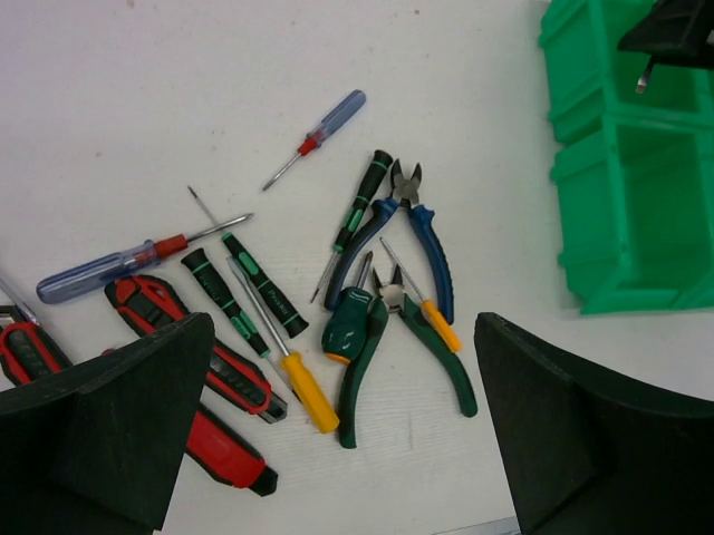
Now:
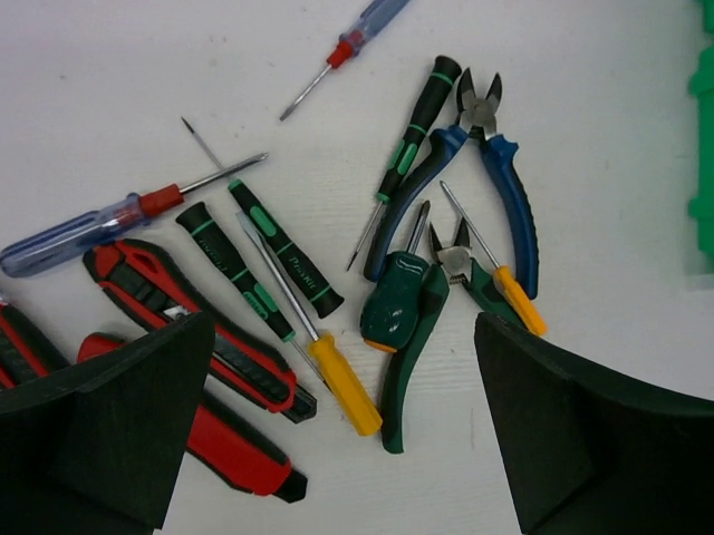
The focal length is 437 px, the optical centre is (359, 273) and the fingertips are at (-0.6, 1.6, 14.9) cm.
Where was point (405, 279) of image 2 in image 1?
[355, 307]
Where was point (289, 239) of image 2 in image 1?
[267, 277]
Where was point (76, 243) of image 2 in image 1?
[101, 277]
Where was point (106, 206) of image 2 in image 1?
[127, 249]
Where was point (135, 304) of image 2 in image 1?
[146, 325]
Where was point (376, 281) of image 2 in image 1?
[333, 310]
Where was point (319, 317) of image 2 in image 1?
[290, 337]
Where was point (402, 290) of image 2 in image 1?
[353, 315]
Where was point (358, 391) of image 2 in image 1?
[320, 397]
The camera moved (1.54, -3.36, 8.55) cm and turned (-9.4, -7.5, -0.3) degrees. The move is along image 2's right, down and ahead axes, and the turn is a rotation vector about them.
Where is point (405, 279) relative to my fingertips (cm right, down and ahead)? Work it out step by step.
Match in image 1: (355, 307)
Lens distortion: small
Corrected for the turn = (355, 307) rotated by (9.4, 7.5, 0.3) degrees = (413, 235)
Parallax in y = 235 - 279 = -44 px
Pixels from centre = 235 - 273 = -38 px
Depth = (focal length · move down - pixels from centre · move ahead) / parallax = (437 · (-3.36) - (-38) · 8.55) / (-44) = (-1468.32 - (-324.9)) / (-44) = -1143.42 / (-44) = 26.0 cm
Right of the camera = (x - centre x) · depth / focal length = (405 - 359) · 26.0 / 437 = 2.7 cm
Down from the camera = (y - centre y) · depth / focal length = (279 - 273) · 26.0 / 437 = 0.4 cm
Offset = (right, down, depth) - fingertips = (2.7, 0.4, 26.0) - (-0.6, 1.6, 14.9) = (3.3, -1.2, 11.1) cm
Between the fingers? no
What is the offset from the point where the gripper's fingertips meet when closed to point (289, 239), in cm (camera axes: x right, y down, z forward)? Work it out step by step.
Match in image 1: (267, 277)
Lens distortion: small
Corrected for the turn = (267, 277) rotated by (9.4, 7.5, 0.3) degrees = (325, 205)
Parallax in x = 325 - 289 = 36 px
Pixels from centre = 325 - 359 = -34 px
Depth = (focal length · move right - pixels from centre · move ahead) / parallax = (437 · 1.54 - (-34) · 8.55) / 36 = (672.98 - (-290.7)) / 36 = 963.68 / 36 = 26.8 cm
Right of the camera = (x - centre x) · depth / focal length = (289 - 359) · 26.8 / 437 = -4.3 cm
Down from the camera = (y - centre y) · depth / focal length = (239 - 273) · 26.8 / 437 = -2.1 cm
Offset = (right, down, depth) - fingertips = (-4.3, -2.1, 26.8) - (-0.6, 1.6, 14.9) = (-3.7, -3.7, 11.9) cm
Between the fingers? no
